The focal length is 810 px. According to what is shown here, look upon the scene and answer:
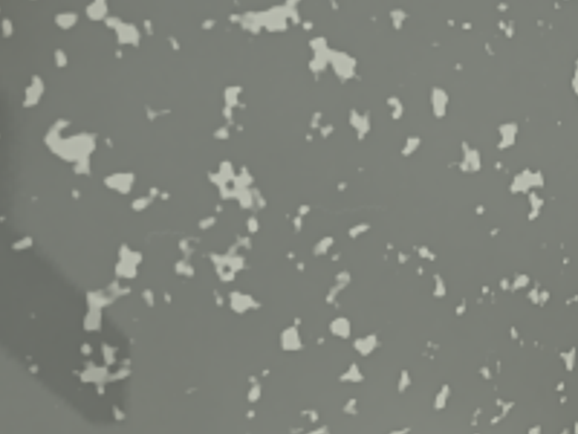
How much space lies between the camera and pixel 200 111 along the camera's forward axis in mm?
134

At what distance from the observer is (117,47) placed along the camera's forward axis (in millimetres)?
128

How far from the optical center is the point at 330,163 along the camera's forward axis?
0.466 feet

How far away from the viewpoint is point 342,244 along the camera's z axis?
14.4 cm

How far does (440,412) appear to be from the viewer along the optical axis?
0.15 metres

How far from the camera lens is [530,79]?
6.13 inches
